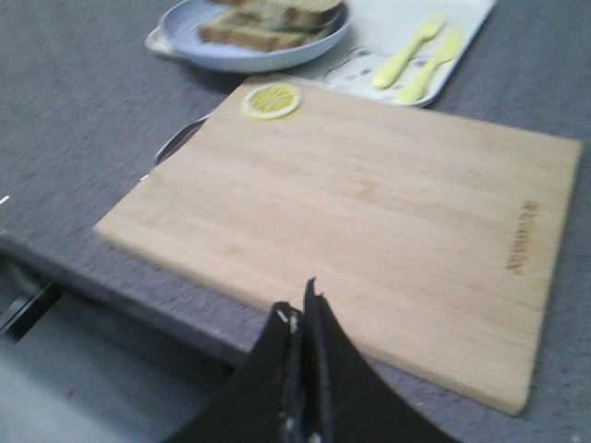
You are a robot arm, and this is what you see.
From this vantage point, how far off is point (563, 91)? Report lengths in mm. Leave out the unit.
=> 459
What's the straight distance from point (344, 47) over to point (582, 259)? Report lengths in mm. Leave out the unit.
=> 356
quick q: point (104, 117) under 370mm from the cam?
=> no
